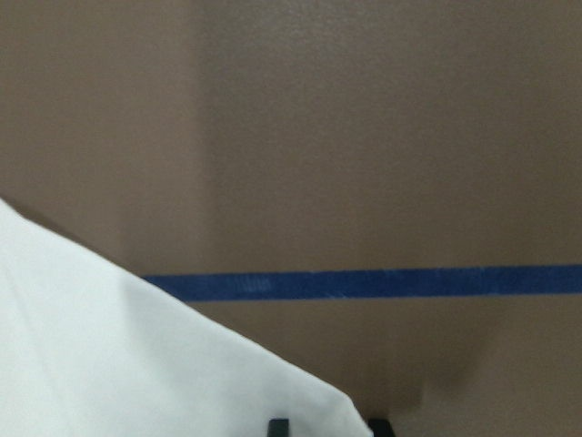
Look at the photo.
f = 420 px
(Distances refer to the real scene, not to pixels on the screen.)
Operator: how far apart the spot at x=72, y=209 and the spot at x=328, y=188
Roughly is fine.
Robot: About 4 inches.
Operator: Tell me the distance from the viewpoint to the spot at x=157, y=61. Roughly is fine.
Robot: About 6 inches.
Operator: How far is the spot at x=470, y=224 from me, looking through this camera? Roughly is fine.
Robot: About 6 inches.
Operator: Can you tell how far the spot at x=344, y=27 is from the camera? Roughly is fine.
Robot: About 5 inches.
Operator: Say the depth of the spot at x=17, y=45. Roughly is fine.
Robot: About 6 inches.
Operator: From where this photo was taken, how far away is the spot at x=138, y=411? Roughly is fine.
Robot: About 6 inches.
